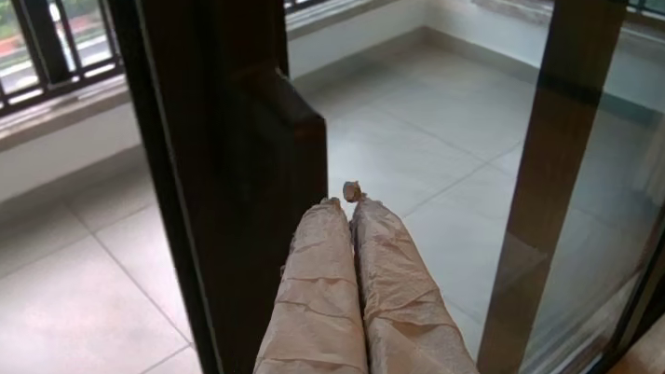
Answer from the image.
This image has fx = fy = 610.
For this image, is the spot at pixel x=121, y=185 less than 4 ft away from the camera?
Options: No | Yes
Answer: No
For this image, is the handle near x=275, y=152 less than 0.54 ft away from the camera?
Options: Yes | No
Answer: No
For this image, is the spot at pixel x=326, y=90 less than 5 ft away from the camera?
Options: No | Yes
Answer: No
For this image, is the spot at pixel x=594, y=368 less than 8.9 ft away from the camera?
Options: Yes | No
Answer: Yes
